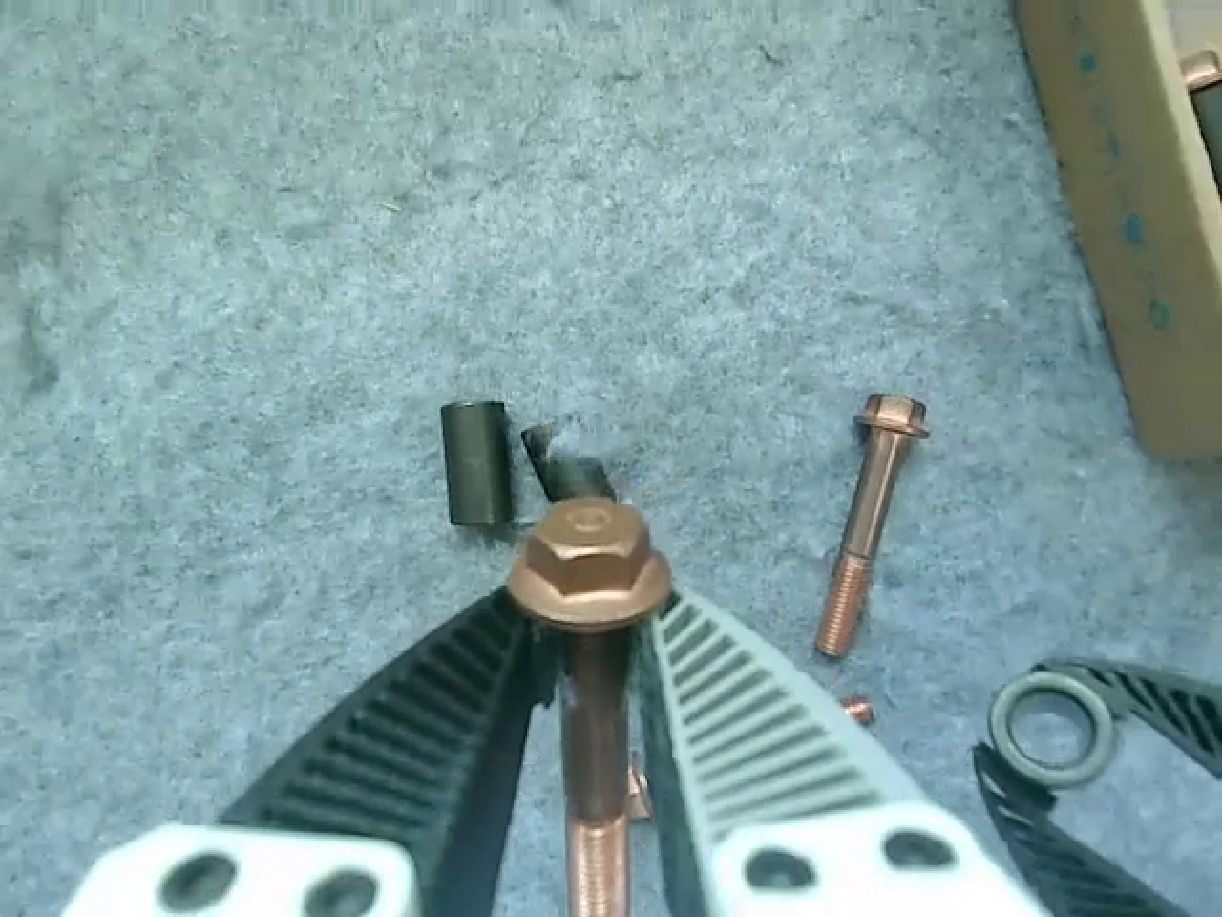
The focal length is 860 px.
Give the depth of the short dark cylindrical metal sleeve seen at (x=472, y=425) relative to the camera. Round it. It's 24 cm away.
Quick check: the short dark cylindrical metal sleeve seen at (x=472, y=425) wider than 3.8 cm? nope
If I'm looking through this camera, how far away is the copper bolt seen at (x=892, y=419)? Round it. About 23 cm.
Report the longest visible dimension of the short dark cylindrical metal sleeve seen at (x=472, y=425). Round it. 3 cm.
